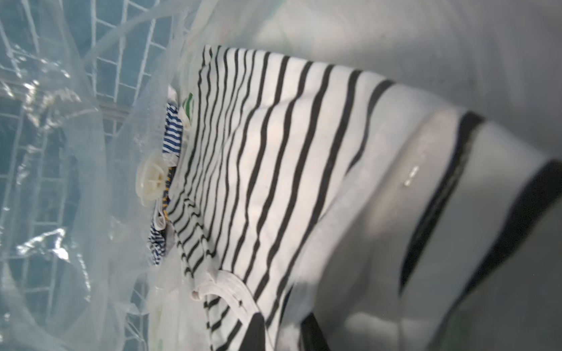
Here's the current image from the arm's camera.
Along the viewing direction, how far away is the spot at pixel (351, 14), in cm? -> ~12.1 centimetres
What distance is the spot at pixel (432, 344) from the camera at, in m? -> ~0.073 metres
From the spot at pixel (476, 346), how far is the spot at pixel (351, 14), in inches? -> ~5.5 inches
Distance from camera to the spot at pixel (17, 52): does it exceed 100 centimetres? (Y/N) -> N
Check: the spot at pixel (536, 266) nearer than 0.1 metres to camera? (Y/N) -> Y
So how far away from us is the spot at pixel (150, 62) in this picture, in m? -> ~0.508 metres
